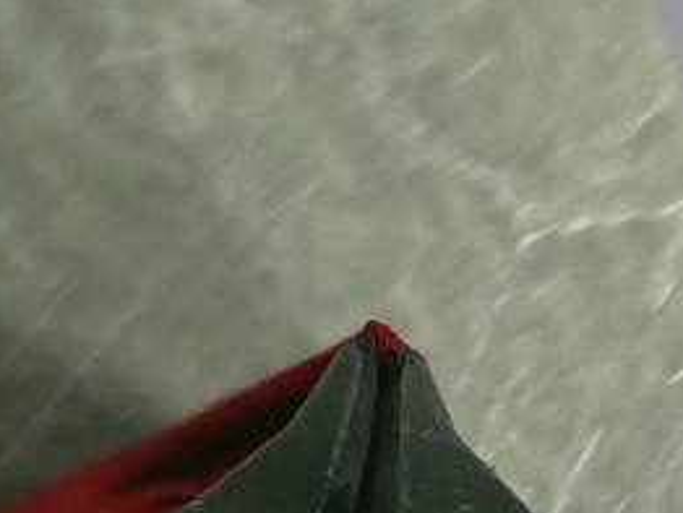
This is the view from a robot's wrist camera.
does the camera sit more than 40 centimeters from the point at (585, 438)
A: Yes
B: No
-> A
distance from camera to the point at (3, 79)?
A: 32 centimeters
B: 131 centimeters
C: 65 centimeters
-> A
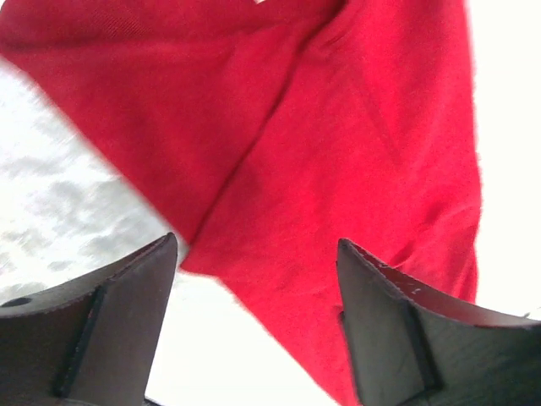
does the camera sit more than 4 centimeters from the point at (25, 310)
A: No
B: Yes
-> B
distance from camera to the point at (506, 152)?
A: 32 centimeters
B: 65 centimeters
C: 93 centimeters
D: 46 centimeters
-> A
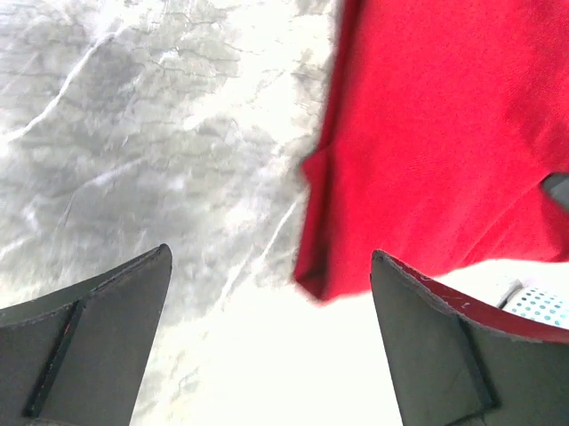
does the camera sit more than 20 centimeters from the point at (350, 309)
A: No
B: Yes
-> B
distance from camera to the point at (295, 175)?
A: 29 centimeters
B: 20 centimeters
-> B
